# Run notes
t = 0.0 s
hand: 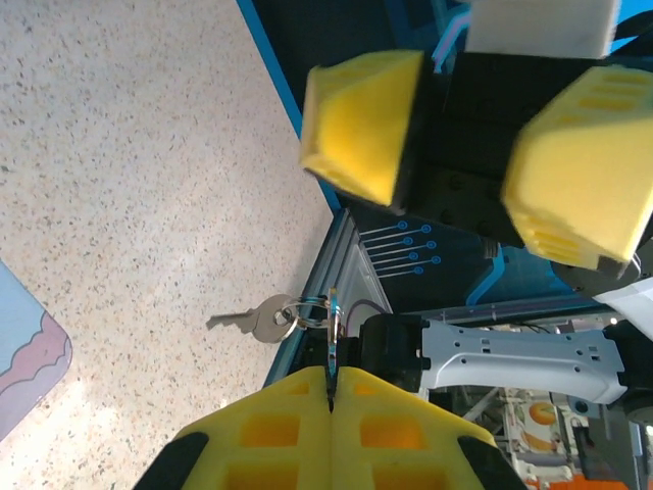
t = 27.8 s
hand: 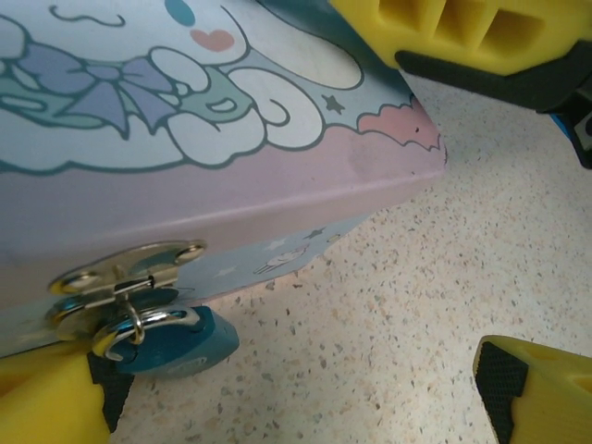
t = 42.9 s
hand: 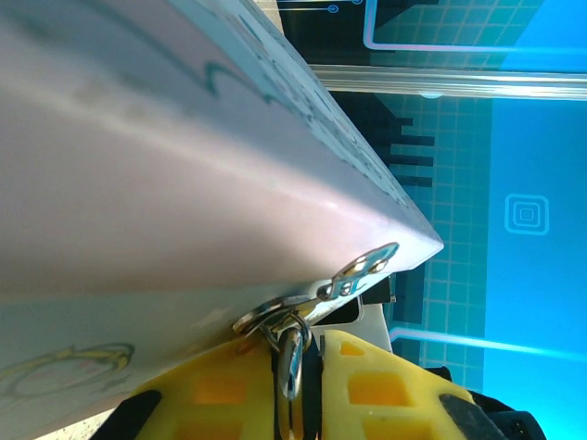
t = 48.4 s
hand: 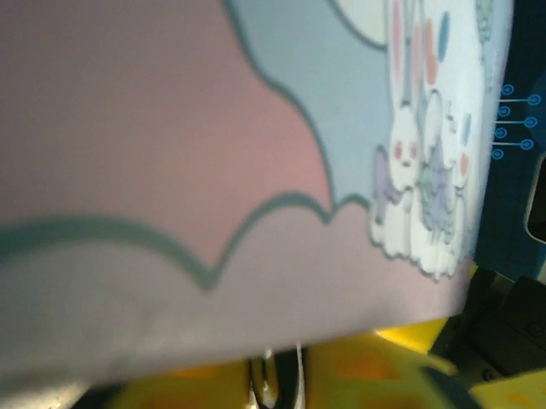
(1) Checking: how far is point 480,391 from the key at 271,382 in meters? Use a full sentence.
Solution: Taking depth into account, point 480,391 and the key at 271,382 are 0.059 m apart.
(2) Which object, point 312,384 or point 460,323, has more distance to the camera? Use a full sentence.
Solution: In this photo, of point 312,384 and point 460,323, the more distant one is point 460,323.
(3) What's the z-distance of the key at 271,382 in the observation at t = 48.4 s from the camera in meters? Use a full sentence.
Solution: Measured from the camera, the key at 271,382 in the observation at t = 48.4 s is 0.072 m away.
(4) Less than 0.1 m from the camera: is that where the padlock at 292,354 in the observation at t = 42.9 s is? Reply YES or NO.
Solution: YES
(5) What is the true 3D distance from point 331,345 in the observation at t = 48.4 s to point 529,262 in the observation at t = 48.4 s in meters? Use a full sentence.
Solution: The vector from point 331,345 in the observation at t = 48.4 s to point 529,262 in the observation at t = 48.4 s has a length of 0.652 m.
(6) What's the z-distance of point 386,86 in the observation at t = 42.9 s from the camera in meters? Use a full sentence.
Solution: From the look of it, point 386,86 in the observation at t = 42.9 s is 0.747 m from the camera.
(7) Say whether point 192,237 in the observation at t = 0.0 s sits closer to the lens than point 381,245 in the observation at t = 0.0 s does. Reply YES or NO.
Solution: YES
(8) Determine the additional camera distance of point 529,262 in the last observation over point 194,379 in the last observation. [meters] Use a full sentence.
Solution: The additional distance from the camera to point 529,262 in the last observation, beyond point 194,379 in the last observation, is 0.501 m.
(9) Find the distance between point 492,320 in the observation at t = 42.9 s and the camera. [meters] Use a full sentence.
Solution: Looking through the camera, point 492,320 in the observation at t = 42.9 s is about 0.652 m away.
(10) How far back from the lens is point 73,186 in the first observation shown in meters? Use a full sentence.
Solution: Relative to the camera, point 73,186 in the first observation shown sits at a depth of 0.270 m.
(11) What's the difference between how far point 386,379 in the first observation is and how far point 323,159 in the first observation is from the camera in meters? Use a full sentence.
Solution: Behind point 323,159 in the first observation, at a greater camera distance, sits point 386,379 in the first observation, by 0.304 m.
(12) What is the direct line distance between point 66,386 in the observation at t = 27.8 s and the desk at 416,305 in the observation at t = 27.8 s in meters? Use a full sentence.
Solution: As the crow flies, point 66,386 in the observation at t = 27.8 s to the desk at 416,305 in the observation at t = 27.8 s is 0.145 m.
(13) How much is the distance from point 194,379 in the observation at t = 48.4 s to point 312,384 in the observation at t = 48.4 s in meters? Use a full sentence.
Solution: The straight-line distance between point 194,379 in the observation at t = 48.4 s and point 312,384 in the observation at t = 48.4 s is 0.022 m.
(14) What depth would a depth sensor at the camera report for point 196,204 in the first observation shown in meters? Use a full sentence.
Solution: The z-distance from the camera to point 196,204 in the first observation shown is 0.377 m.
